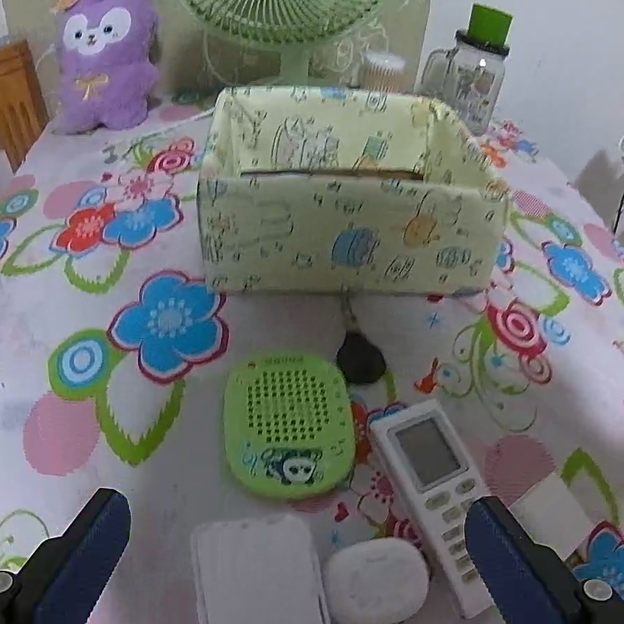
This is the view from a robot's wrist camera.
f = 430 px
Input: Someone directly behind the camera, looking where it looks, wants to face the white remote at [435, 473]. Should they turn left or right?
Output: right
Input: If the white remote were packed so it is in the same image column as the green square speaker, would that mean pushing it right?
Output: no
